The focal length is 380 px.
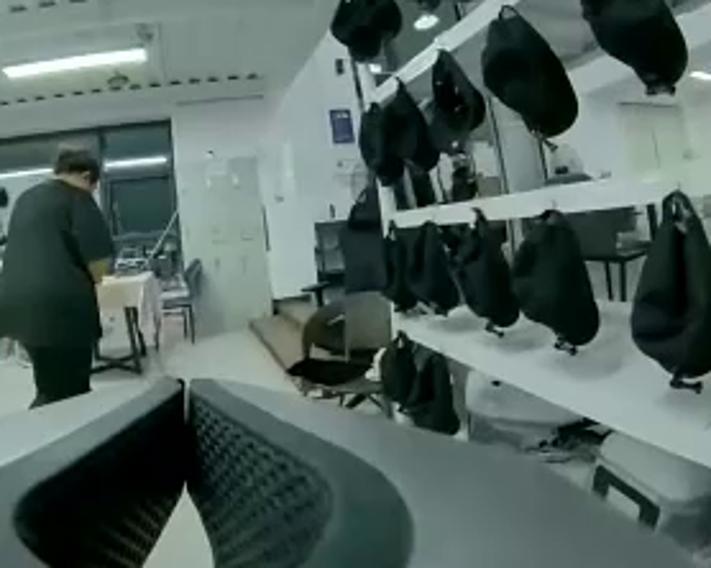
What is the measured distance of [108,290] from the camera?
2.279 metres

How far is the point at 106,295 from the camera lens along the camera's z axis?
2272mm

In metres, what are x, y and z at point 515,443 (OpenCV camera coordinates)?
(0.534, 0.517, 1.325)

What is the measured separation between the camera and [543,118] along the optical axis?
0.715m

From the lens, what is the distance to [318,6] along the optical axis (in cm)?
257.4

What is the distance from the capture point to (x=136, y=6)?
189.1cm

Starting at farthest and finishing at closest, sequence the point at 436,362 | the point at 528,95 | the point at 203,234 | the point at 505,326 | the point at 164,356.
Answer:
the point at 203,234, the point at 164,356, the point at 436,362, the point at 505,326, the point at 528,95

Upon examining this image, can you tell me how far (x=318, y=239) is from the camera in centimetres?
412.0

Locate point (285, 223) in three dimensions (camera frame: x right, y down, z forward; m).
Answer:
(-0.713, -0.617, 4.021)

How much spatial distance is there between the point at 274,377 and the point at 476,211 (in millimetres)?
2006

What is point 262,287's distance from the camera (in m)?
3.907

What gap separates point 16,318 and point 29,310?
69mm

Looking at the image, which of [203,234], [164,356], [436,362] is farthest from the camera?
[203,234]

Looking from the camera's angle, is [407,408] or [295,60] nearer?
[407,408]

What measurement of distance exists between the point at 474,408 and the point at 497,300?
23.57 inches

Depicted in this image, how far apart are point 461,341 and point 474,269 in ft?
0.885

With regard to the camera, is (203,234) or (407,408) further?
(203,234)

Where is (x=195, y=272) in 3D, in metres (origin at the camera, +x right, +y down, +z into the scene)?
(-1.474, -0.068, 3.452)

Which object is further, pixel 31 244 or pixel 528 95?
pixel 31 244

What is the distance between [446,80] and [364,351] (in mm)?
1278

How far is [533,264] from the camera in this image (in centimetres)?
74.9

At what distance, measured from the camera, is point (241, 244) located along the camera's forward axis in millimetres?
3789

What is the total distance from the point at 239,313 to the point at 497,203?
328.0 centimetres
